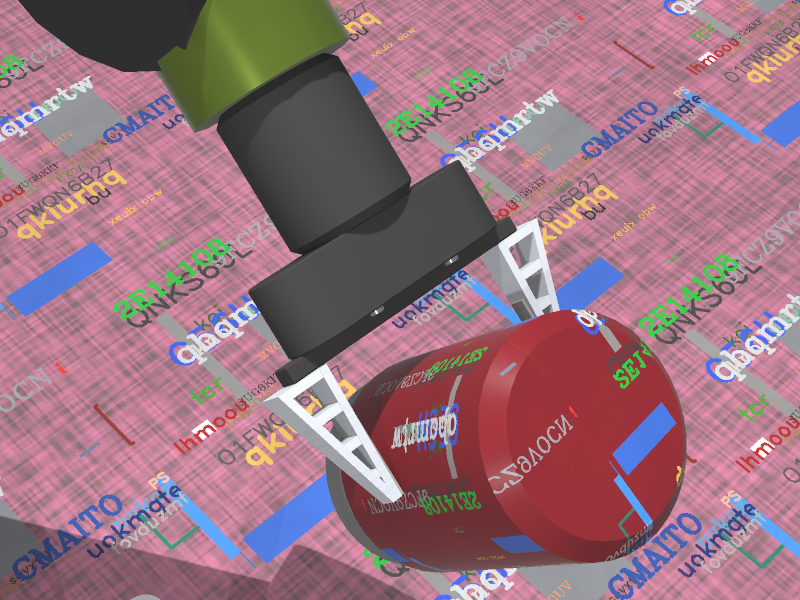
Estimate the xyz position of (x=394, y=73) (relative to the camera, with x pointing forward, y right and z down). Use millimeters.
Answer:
(1041, -4, -160)

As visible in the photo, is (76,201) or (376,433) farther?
(76,201)

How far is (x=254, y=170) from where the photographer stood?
0.467 metres

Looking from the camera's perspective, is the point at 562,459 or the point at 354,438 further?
the point at 354,438

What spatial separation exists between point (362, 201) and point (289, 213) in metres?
0.024

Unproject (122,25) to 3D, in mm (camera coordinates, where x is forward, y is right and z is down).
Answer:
(459, -86, -86)

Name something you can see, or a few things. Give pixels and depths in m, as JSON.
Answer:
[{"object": "jar", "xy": [519, 449], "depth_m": 0.427}]

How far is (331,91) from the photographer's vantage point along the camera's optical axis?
46.2 cm

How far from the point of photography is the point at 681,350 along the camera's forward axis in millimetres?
898

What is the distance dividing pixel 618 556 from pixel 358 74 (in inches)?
25.55

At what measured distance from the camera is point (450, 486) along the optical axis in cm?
44.6

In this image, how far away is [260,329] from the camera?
0.904 meters

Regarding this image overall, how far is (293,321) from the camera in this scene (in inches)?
17.97

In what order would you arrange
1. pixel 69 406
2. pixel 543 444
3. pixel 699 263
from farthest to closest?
pixel 699 263, pixel 69 406, pixel 543 444

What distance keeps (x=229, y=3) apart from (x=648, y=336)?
513mm

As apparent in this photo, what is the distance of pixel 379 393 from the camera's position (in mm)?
499

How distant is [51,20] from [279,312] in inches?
4.79

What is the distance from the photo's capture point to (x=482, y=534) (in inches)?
17.60
